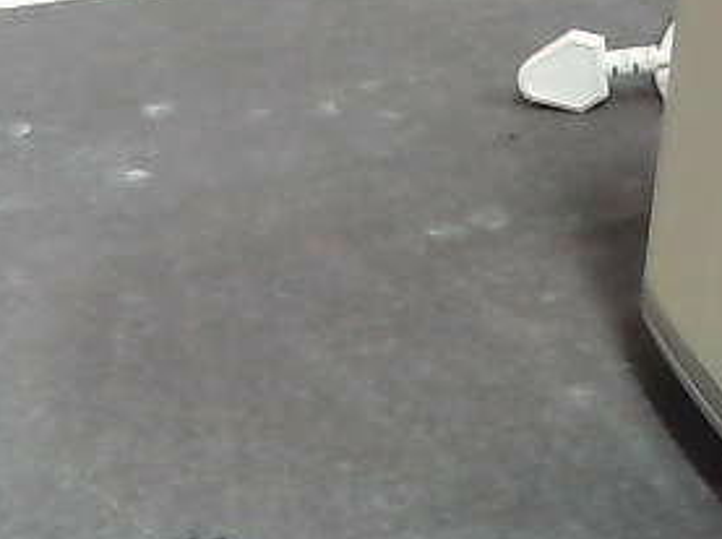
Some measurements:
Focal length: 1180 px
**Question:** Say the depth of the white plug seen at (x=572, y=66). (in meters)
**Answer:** 0.527m.

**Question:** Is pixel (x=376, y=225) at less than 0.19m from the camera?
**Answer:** No.

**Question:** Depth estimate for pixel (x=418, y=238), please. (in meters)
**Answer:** 0.438m.

